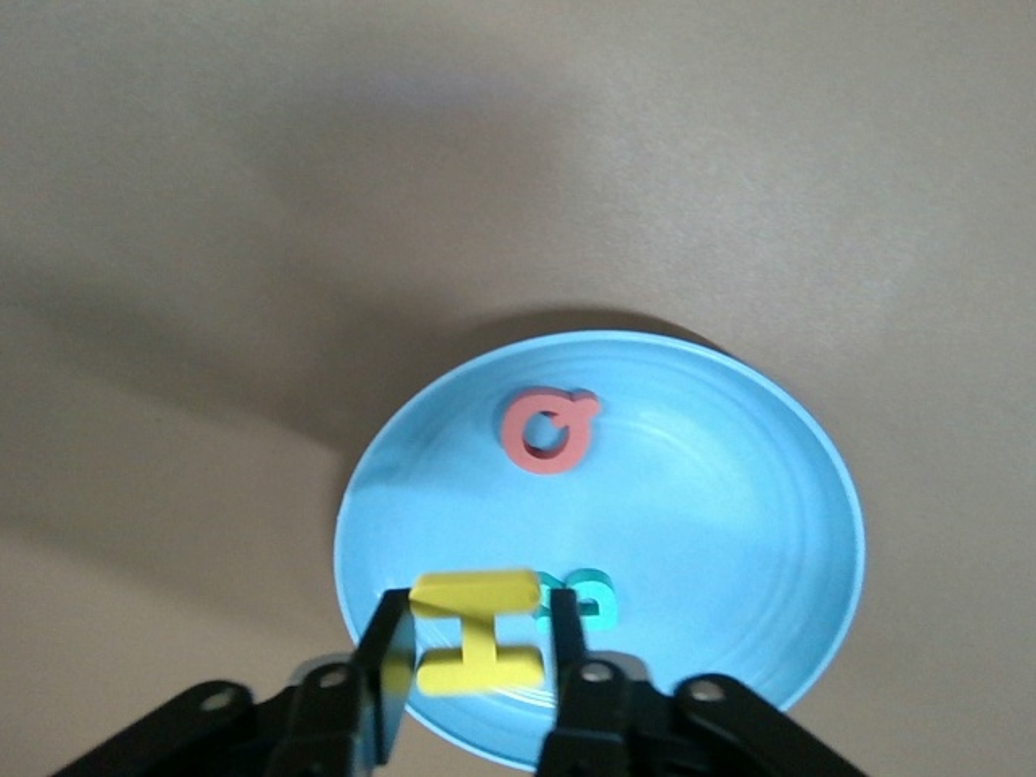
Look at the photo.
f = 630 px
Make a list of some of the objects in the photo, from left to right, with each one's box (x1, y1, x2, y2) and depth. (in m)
- blue plate: [335, 332, 864, 769], 0.248 m
- red letter: [502, 388, 601, 474], 0.227 m

